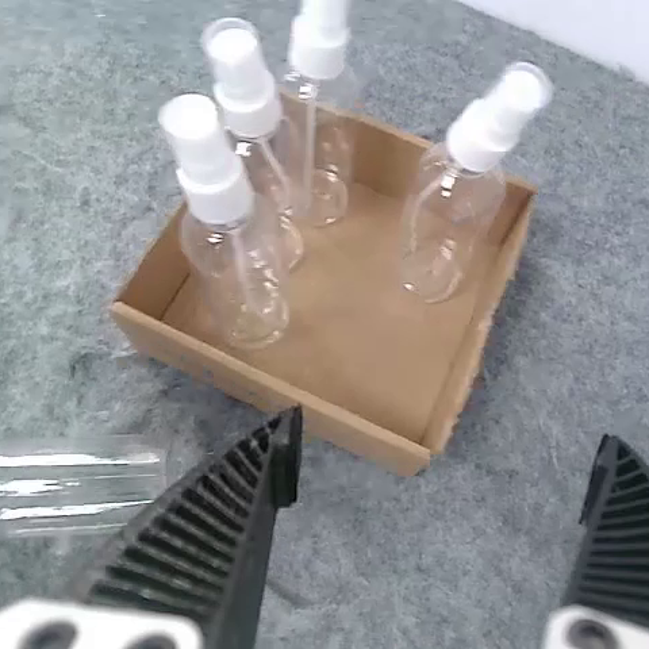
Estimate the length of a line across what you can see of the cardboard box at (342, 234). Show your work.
Real size ≈ 16.1 cm
Opposite edges: (264, 409), (391, 127)
Apparent size = √((391 - 264)² + (409 - 127)²) = 309 px
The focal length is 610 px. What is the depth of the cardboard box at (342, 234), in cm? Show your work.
Distance from the camera = focal length × real size / apparent size = 610 × 16.1 / 309 = 31.8 cm
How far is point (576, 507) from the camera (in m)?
0.300
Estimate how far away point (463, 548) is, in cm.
28.8
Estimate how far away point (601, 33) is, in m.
0.421
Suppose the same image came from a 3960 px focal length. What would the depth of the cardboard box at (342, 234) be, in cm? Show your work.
Distance from the camera = focal length × real size / apparent size = 3960 × 16.1 / 309 = 206.3 cm
